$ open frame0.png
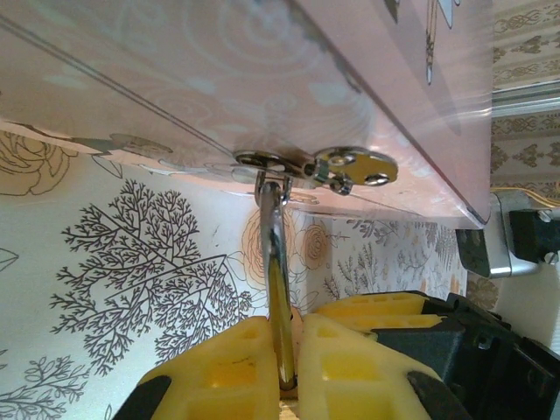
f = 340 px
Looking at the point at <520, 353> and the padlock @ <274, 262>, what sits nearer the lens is the padlock @ <274, 262>.
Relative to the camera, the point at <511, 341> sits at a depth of one hundred forty-six millimetres.
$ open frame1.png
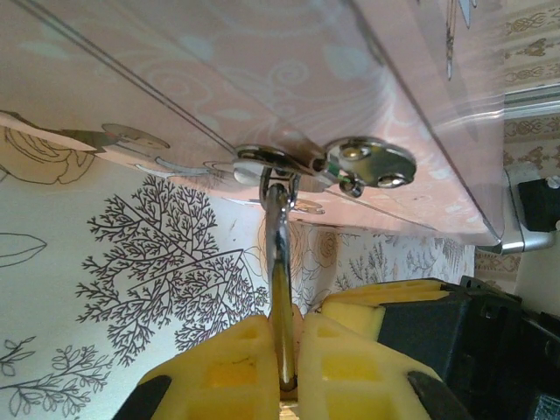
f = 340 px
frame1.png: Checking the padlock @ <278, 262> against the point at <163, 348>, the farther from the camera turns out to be the point at <163, 348>.
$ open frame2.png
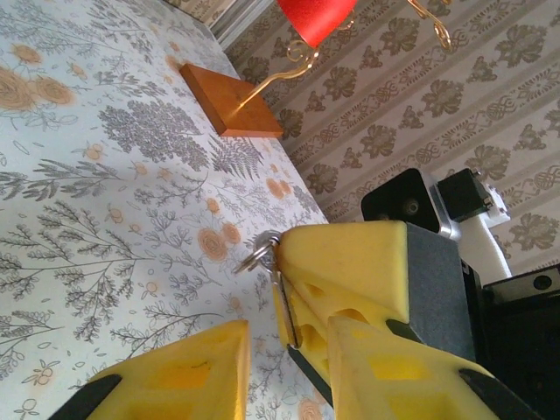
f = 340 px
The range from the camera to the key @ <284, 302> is one hundred three millimetres.
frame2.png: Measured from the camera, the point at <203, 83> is five hundred thirteen millimetres away.
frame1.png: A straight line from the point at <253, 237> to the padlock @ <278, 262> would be seventy millimetres long.
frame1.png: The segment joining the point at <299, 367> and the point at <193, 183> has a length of sixty-seven millimetres.
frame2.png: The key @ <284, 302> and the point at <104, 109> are three hundred twenty-five millimetres apart.
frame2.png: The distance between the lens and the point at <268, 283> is four hundred seven millimetres.
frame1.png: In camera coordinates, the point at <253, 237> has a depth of one hundred forty-seven millimetres.
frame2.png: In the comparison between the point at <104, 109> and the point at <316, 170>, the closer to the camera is the point at <104, 109>.
